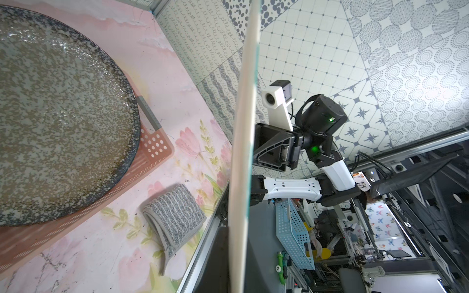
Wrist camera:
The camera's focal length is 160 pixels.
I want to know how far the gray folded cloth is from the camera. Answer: roughly 38.1 centimetres
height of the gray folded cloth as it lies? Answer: roughly 4.0 centimetres
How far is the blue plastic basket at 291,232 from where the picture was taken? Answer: roughly 74.1 centimetres
